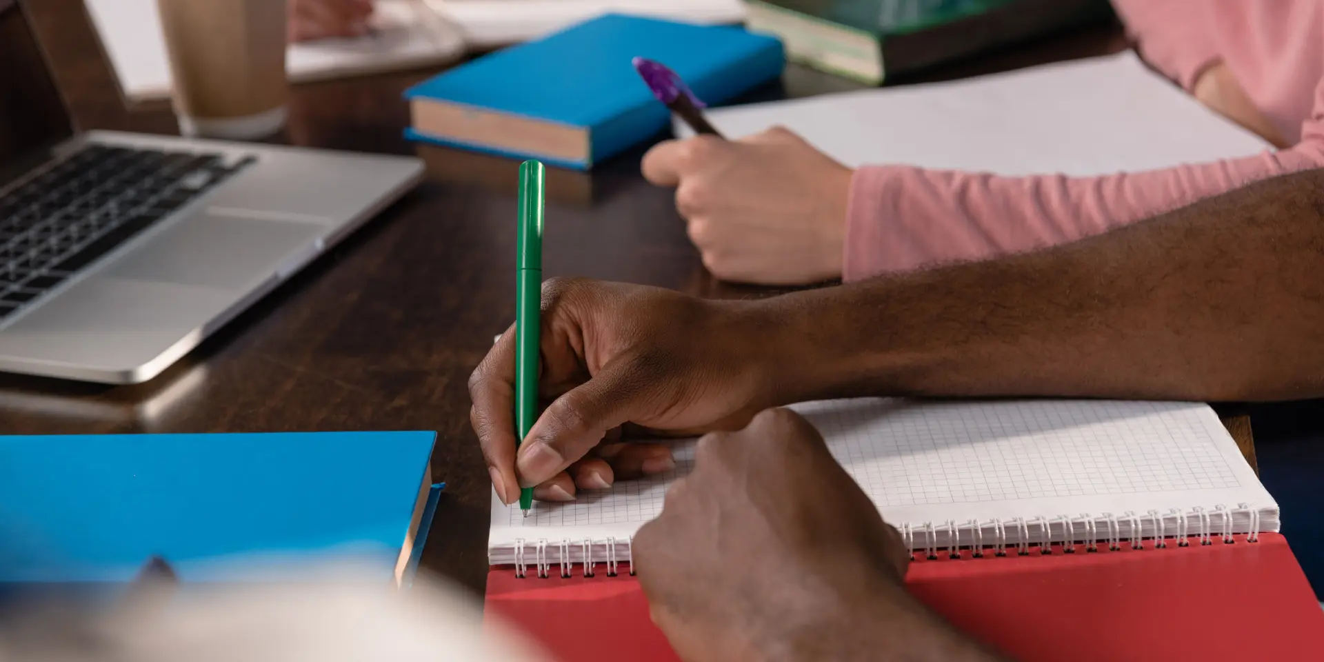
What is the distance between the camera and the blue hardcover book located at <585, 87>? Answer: About 106.7 centimetres from the camera.
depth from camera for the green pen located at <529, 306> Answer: Roughly 73.4 centimetres.
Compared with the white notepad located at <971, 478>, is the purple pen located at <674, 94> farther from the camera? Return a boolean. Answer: True
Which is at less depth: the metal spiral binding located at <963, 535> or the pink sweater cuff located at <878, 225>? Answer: The metal spiral binding, it seems.
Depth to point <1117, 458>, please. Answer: Around 71.9 centimetres.
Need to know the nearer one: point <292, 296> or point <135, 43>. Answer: The nearer one is point <292, 296>.
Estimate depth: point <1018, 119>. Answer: Maybe 105.4 centimetres.
